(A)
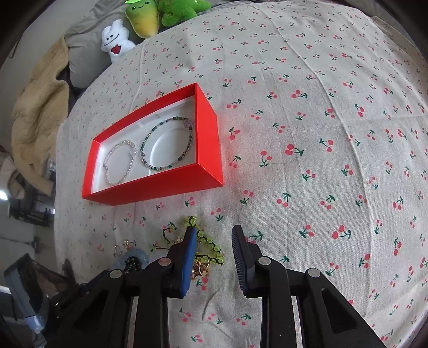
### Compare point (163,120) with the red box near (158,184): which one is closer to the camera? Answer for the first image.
the red box near (158,184)

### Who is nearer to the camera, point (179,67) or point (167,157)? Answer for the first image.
point (167,157)

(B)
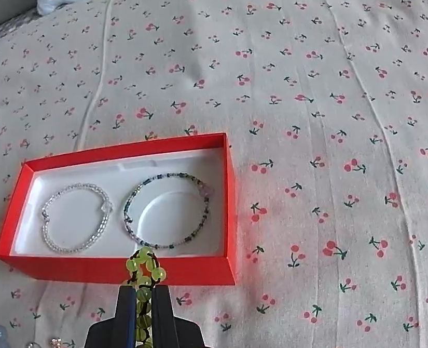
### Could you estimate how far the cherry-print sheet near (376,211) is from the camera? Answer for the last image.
221mm

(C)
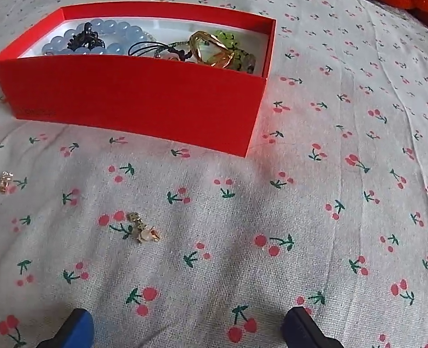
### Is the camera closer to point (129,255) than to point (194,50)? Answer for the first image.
yes

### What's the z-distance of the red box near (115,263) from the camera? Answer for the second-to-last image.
186mm

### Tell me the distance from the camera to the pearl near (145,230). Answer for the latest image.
127mm

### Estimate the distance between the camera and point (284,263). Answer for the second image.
215mm

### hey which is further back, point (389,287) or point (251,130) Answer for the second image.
point (251,130)

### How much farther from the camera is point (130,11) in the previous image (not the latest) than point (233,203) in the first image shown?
247mm

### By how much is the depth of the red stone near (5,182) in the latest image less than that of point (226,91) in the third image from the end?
44mm

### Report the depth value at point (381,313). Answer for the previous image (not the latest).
180mm

